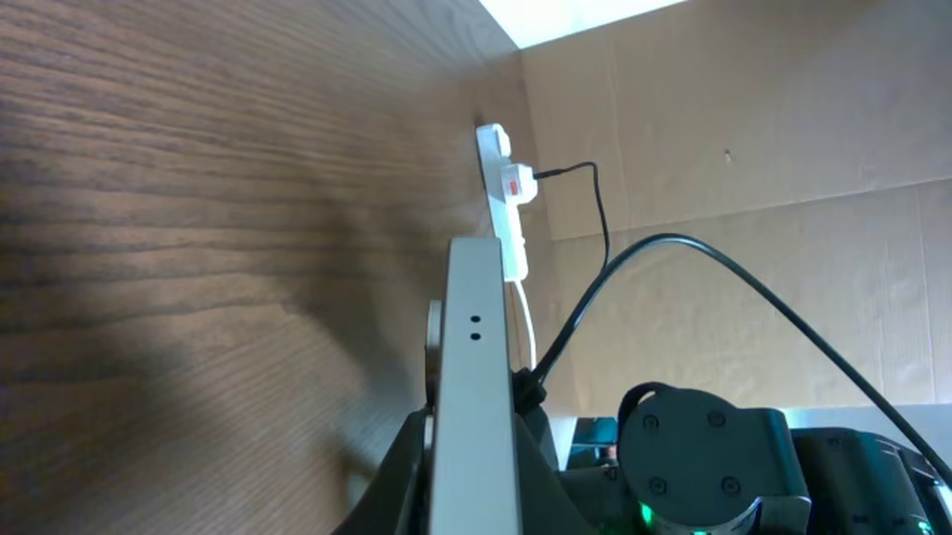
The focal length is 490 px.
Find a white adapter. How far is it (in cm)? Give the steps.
Pixel: (507, 177)
Edge pixels: (499, 125), (527, 268)
Apparent span = sqrt((527 - 499)**2 + (268 - 125)**2) = 146 px
Real span ~ 19.6 cm
Distance from the camera = focal length * real span / apparent span = 490 * 19.6 / 146 = 65.8 cm
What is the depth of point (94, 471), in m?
0.158
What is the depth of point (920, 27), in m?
0.806
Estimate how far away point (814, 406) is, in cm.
96.9
